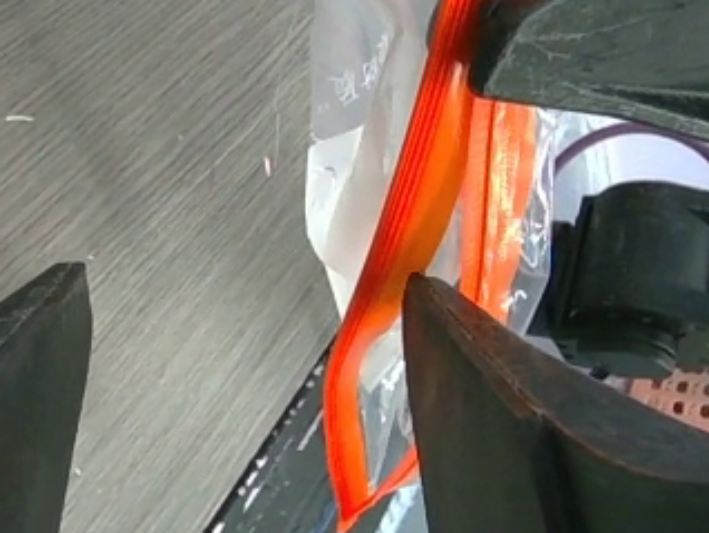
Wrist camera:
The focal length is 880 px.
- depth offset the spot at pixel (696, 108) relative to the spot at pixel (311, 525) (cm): -27
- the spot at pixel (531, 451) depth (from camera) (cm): 8
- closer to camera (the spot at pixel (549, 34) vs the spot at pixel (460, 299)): spot at pixel (549, 34)
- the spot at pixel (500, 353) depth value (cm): 11
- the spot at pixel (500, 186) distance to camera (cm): 14
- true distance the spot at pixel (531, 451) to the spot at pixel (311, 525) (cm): 34
